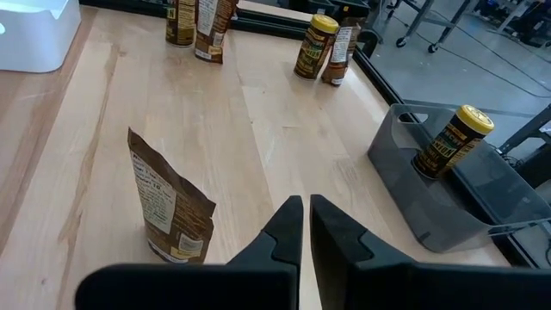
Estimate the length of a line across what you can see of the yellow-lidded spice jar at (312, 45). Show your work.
True span ~ 4.7 cm
Opposite edges: (303, 42), (327, 51)
Span in the image = sqrt((327 - 303)**2 + (51 - 42)**2) = 26 px
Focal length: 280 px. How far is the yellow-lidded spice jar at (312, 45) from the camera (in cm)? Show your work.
Distance from the camera = focal length * true span / span in the image = 280 * 4.7 / 26 = 50.6 cm
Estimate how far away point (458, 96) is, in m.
2.893
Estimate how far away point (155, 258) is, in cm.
24.6
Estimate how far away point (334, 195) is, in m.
0.357
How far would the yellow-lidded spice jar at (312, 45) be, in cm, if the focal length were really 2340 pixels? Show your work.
Distance from the camera = focal length * true span / span in the image = 2340 * 4.7 / 26 = 423.0 cm
